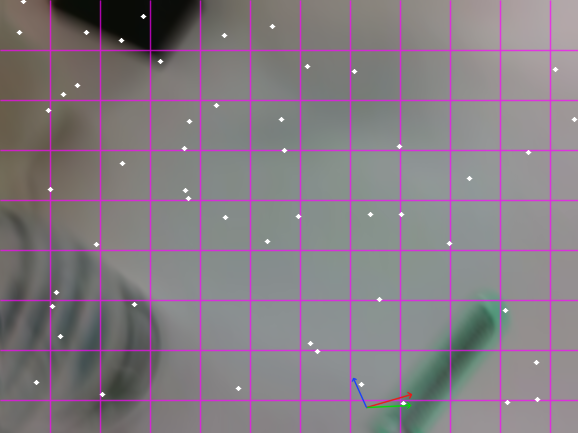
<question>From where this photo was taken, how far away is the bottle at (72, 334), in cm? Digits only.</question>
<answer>14.9</answer>
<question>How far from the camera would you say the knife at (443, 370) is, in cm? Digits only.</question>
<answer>25.2</answer>
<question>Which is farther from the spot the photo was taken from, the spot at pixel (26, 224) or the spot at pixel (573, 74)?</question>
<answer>spot at pixel (573, 74)</answer>
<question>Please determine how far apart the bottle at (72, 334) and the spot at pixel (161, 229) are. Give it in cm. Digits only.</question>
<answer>12.5</answer>
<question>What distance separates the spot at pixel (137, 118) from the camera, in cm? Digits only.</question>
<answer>29.1</answer>
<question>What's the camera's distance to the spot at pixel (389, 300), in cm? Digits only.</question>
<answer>26.2</answer>
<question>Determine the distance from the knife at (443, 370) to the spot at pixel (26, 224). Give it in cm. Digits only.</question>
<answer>18.9</answer>
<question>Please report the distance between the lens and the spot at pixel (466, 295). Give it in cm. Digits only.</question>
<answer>26.4</answer>
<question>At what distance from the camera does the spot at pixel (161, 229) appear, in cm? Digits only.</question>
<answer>27.2</answer>
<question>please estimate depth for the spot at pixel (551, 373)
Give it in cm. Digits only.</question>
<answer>25.3</answer>
